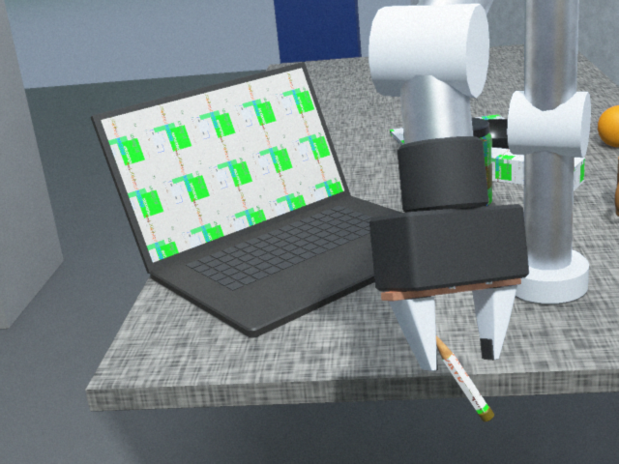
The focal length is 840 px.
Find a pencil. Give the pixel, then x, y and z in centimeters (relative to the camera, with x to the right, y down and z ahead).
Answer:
[464,382], at (11.7, 11.3, 63.3)

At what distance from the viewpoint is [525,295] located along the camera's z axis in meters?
0.936

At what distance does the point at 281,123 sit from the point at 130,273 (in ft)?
5.691

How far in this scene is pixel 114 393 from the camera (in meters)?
0.863

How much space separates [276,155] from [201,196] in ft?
0.452

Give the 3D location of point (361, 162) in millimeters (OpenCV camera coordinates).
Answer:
(89, -119, 1452)

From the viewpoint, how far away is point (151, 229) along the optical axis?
1096 millimetres

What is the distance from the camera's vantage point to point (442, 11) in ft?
2.020

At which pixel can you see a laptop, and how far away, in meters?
[241,198], 1.174 meters

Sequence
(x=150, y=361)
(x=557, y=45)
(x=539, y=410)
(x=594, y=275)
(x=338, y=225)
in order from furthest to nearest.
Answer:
(x=539, y=410)
(x=338, y=225)
(x=594, y=275)
(x=150, y=361)
(x=557, y=45)

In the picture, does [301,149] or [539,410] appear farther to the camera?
[539,410]

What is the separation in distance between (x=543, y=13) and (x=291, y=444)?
4.261 ft

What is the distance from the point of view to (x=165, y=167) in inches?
44.03

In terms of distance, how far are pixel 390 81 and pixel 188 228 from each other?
54.9 cm

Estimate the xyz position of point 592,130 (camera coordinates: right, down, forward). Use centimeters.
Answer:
(50.3, -18.0, 149.4)

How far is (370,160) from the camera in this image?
1457 millimetres

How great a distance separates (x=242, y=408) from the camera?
2.040 meters

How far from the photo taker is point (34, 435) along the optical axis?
201.8 cm

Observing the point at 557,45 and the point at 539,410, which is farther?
the point at 539,410
